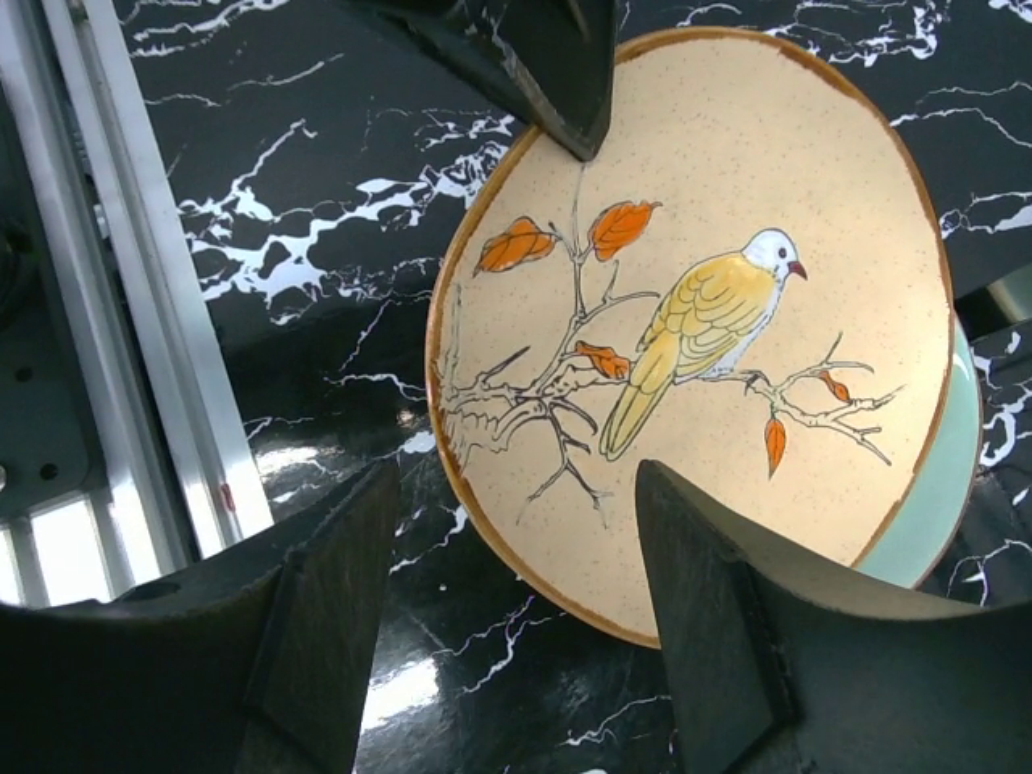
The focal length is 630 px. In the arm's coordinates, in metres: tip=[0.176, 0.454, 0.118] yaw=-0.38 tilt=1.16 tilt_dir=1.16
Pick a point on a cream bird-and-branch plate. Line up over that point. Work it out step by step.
Cream bird-and-branch plate: pixel (715, 299)
Spot straight below the gripper: (508, 495)
Error right in the picture ≈ 0.071 m
Error up in the picture ≈ 0.067 m
Picture right, in the arm's axes = (cos(yaw), sin(yaw)) = (cos(-0.38), sin(-0.38)) = (0.929, -0.371)
Picture up, in the arm's axes = (-sin(yaw), cos(yaw)) = (0.371, 0.929)
Move = error right × picture right + error up × picture up = 0.071 × (0.929, -0.371) + 0.067 × (0.371, 0.929) = (0.091, 0.036) m
Target = tip + move = (0.176, 0.454) + (0.091, 0.036) = (0.267, 0.490) m
Distance to move = √(0.091² + 0.036²) = 0.098 m
Lined up before moving (within 0.02 m)? 0.098 ≥ 0.02, so no
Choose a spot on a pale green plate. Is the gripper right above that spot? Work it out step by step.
Pale green plate: pixel (923, 528)
Spot straight below the gripper: (508, 495)
Error right in the picture ≈ 0.157 m
Error up in the picture ≈ -0.007 m
Picture right, in the arm's axes = (cos(yaw), sin(yaw)) = (cos(-0.38), sin(-0.38)) = (0.929, -0.371)
Picture up, in the arm's axes = (-sin(yaw), cos(yaw)) = (0.371, 0.929)
Move = error right × picture right + error up × picture up = 0.157 × (0.929, -0.371) + (-0.007) × (0.371, 0.929) = (0.143, -0.065) m
Target = tip + move = (0.176, 0.454) + (0.143, -0.065) = (0.319, 0.389) m
Distance to move = √(0.143² + (-0.065)²) = 0.157 m
Lined up (within 0.02 m)? 0.157 ≥ 0.02, so no
